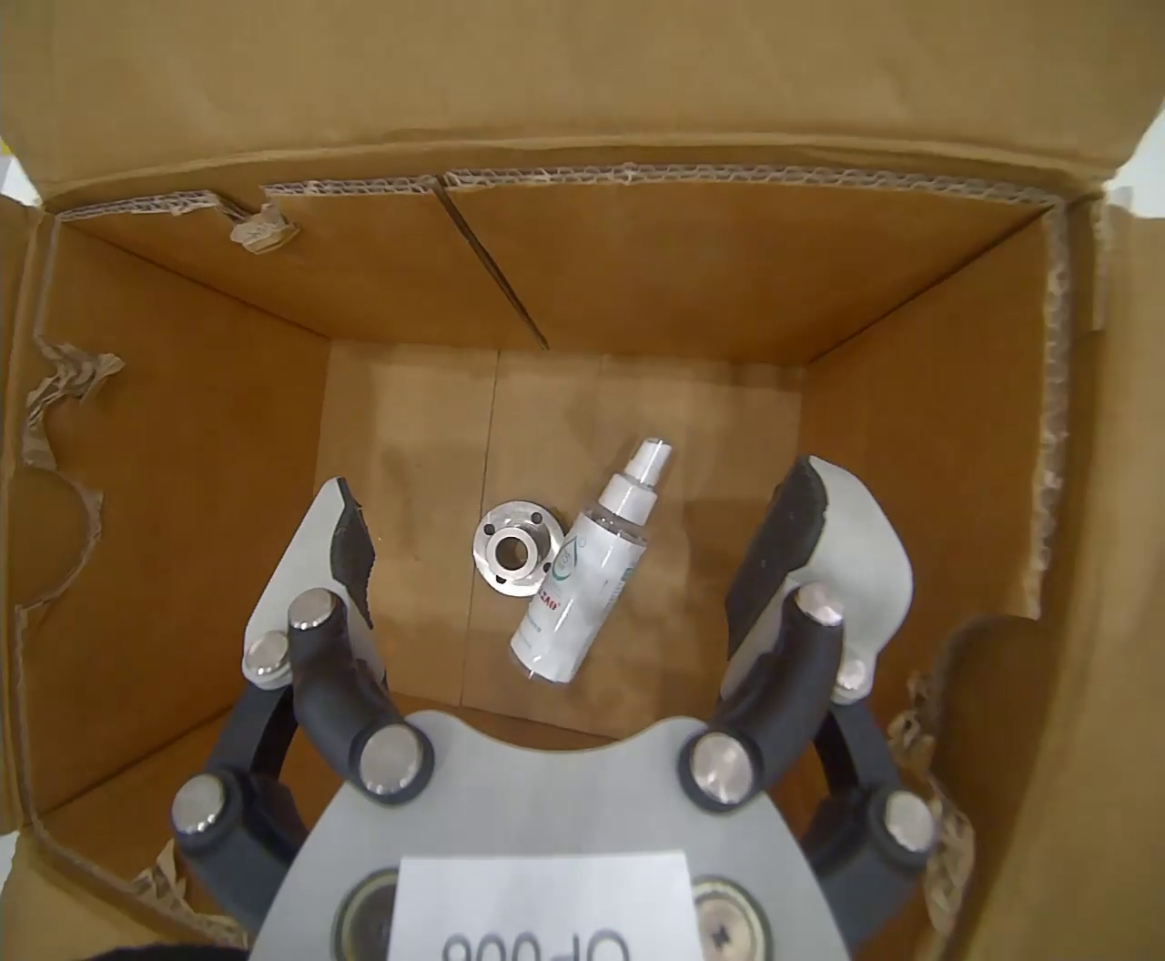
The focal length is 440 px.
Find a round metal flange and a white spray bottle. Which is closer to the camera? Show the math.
Round metal flange: pixel (513, 549), depth ≈ 25.1 cm
White spray bottle: pixel (586, 567), depth ≈ 20.9 cm
Comparison: 20.9 < 25.1
Closer to the camera: white spray bottle
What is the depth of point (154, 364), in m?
0.185
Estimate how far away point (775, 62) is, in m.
0.084
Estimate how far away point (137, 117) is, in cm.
11.5
